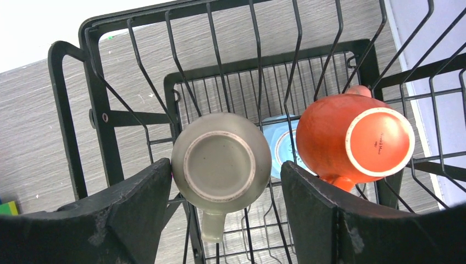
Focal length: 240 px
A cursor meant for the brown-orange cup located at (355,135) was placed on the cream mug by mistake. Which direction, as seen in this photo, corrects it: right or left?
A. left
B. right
B
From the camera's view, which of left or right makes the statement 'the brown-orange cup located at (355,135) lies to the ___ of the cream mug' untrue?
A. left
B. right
A
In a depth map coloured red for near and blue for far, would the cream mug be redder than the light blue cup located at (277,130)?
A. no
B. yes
B
